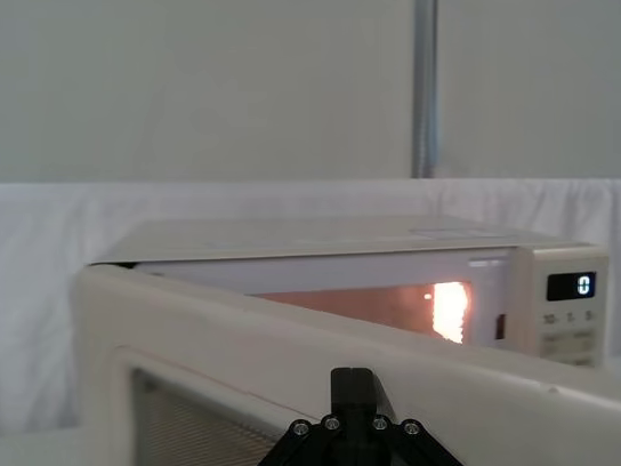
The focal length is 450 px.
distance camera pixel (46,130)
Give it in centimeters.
80.0
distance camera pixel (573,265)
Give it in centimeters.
38.3
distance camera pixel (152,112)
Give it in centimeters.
83.3
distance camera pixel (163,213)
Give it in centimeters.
63.6
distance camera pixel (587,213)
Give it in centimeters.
79.4
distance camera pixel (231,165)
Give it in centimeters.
87.7
